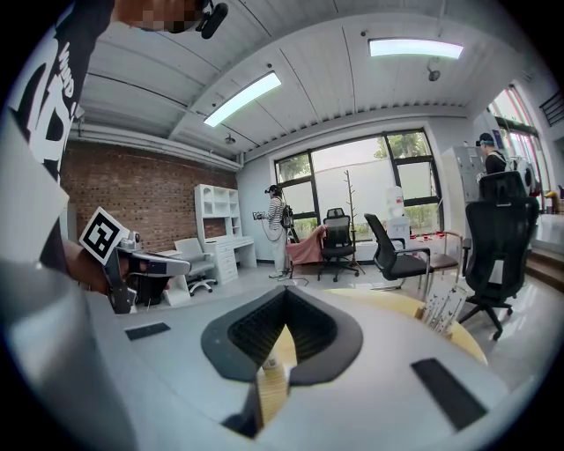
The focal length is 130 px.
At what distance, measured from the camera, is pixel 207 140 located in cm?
237.8

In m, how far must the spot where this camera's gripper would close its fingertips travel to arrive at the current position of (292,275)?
2.33

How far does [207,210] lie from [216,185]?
835mm

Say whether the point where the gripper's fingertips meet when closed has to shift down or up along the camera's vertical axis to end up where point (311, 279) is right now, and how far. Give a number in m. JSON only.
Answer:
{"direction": "down", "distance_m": 0.912}

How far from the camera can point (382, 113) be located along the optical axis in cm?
172.7

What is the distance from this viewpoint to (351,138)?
7.993ft

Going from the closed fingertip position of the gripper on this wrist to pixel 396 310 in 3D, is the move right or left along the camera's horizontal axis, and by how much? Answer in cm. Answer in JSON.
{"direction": "right", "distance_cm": 31.0}

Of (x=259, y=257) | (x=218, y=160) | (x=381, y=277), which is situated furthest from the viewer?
(x=259, y=257)

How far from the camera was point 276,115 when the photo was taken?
81.03 inches

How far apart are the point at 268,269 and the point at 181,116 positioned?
3319mm

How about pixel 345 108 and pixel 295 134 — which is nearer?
pixel 345 108

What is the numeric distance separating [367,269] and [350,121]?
2.77m

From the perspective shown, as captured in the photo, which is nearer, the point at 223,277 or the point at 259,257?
the point at 223,277

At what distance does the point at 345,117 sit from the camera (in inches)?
82.21

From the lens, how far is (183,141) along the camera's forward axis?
84.30 inches

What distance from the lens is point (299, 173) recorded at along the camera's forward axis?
3.10 m

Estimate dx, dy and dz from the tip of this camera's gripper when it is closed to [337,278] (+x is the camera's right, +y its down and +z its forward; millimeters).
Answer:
(779, 819, 1729)

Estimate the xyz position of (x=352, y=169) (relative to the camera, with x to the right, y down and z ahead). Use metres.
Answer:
(1.416, -1.091, 2.527)

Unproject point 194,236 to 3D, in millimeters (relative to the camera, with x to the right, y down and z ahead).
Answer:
(-1852, 312, 2363)

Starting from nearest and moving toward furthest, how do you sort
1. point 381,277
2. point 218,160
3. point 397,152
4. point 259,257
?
point 381,277 → point 397,152 → point 218,160 → point 259,257

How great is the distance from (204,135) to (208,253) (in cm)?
236.8

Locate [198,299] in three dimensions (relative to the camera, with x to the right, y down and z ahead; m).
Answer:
(-1.326, 1.188, 1.634)

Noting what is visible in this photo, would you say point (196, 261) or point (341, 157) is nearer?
point (196, 261)

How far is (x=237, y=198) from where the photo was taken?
3198 millimetres

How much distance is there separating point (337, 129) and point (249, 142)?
6.424 feet

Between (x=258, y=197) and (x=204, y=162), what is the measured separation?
155.1 cm

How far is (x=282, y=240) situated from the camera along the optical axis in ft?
7.61
